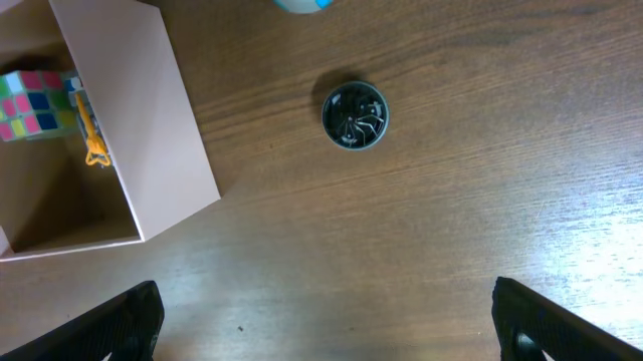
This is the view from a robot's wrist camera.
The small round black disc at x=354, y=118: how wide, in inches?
2.1 inches.
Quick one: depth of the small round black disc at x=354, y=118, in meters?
0.254 meters.
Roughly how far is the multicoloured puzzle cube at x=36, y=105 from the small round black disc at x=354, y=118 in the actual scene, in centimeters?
30.2 centimeters.
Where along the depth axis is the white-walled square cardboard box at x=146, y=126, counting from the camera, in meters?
0.272 meters.
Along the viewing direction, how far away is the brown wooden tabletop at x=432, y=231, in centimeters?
28.6 centimeters.
